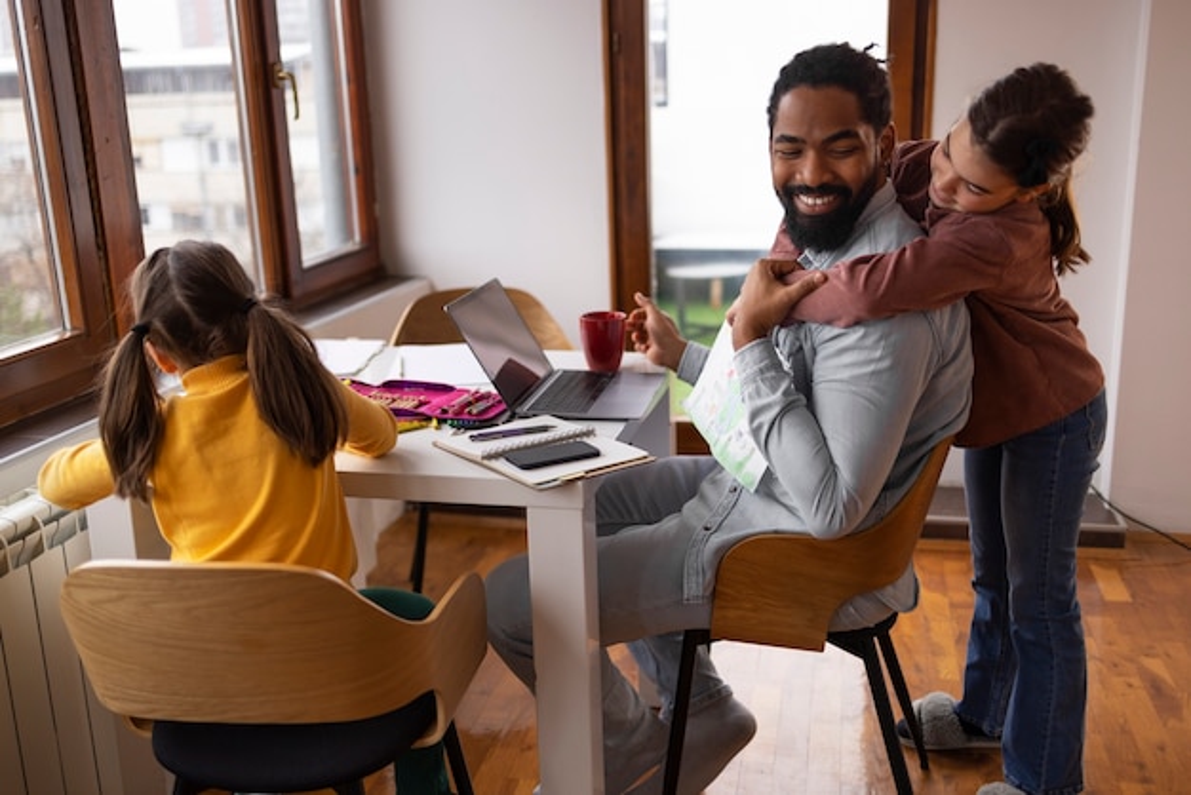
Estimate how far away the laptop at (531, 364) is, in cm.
216.4
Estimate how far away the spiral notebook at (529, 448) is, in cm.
180.8
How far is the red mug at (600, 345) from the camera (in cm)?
227.0
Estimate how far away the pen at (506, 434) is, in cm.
188.0
